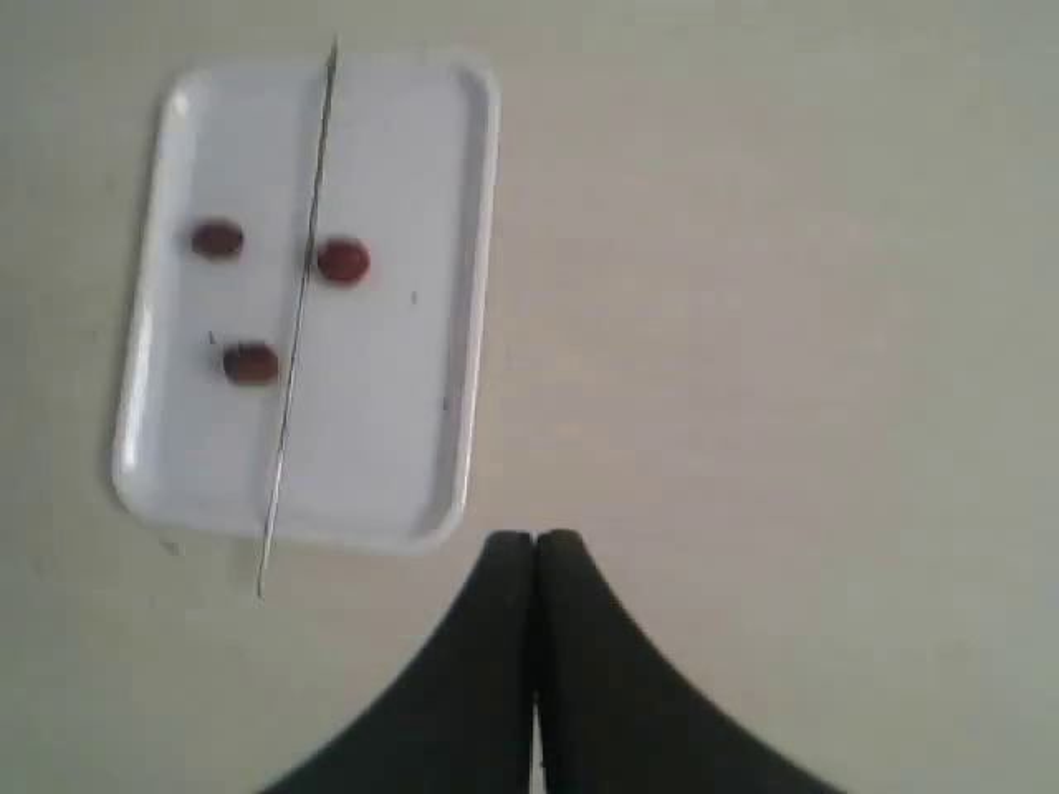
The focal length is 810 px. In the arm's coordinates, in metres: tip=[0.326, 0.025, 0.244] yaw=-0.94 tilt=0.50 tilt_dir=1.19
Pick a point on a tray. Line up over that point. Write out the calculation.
Tray: pixel (388, 354)
Where the gripper would land: (677, 473)
Gap right in the image ≈ -0.145 m
Gap up in the image ≈ 0.055 m
Image right, in the arm's axes = (cos(yaw), sin(yaw)) = (cos(-0.94), sin(-0.94)) = (0.590, -0.808)
Image up, in the arm's axes = (-sin(yaw), cos(yaw)) = (0.808, 0.590)
Move = gap right × image right + gap up × image up = -0.145 × (0.590, -0.808) + 0.055 × (0.808, 0.590) = (-0.041, 0.150) m
New position = tip + move = (0.326, 0.025) + (-0.041, 0.150) = (0.285, 0.175) m
Distance to move = √((-0.041)² + 0.150²) = 0.156 m
Already lined up (within 0.02 m)? 0.156 ≥ 0.02, so no
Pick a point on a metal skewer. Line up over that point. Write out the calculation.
Metal skewer: pixel (333, 58)
Where the gripper would land: (677, 473)
Gap right in the image ≈ -0.187 m
Gap up in the image ≈ 0.216 m
Image right, in the arm's axes = (cos(yaw), sin(yaw)) = (cos(-0.94), sin(-0.94)) = (0.590, -0.808)
Image up, in the arm's axes = (-sin(yaw), cos(yaw)) = (0.808, 0.590)
Move = gap right × image right + gap up × image up = -0.187 × (0.590, -0.808) + 0.216 × (0.808, 0.590) = (0.064, 0.279) m
New position = tip + move = (0.326, 0.025) + (0.064, 0.279) = (0.390, 0.304) m
Distance to move = √(0.064² + 0.279²) = 0.286 m
Already lined up (within 0.02 m)? 0.286 ≥ 0.02, so no
